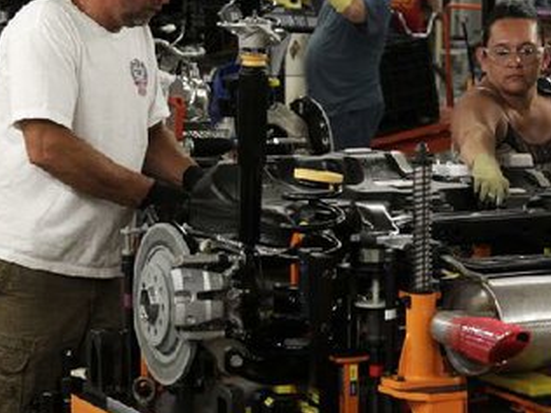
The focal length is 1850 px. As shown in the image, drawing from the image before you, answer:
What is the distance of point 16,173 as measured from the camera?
185 inches

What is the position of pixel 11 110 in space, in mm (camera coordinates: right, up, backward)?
(-644, 234, -4596)

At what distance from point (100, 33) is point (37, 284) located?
2.17 feet

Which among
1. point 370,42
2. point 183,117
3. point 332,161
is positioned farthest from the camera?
point 370,42

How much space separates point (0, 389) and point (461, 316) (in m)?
1.72

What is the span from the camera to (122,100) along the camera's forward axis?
4.78 m

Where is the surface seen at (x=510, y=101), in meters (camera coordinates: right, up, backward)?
(0.69, 0.31, -5.40)

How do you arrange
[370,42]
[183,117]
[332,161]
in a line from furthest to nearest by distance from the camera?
[370,42]
[183,117]
[332,161]

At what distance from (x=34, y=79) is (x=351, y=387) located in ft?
4.08

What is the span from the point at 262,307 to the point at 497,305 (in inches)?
21.7

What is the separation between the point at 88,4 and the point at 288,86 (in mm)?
5715

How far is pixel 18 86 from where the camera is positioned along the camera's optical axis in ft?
15.0

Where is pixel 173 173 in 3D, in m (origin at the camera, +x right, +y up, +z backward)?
(-0.27, 0.09, -4.95)

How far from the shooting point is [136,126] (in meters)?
4.84

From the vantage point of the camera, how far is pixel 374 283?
12.3 feet

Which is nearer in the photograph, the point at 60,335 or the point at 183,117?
the point at 60,335

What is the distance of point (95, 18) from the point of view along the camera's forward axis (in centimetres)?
475

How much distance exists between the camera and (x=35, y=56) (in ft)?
15.0

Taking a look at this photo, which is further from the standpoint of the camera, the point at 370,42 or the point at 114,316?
the point at 370,42

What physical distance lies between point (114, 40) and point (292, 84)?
5598 millimetres

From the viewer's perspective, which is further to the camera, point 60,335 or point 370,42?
point 370,42

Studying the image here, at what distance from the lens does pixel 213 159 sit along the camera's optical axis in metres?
6.85

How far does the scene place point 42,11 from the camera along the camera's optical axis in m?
4.65
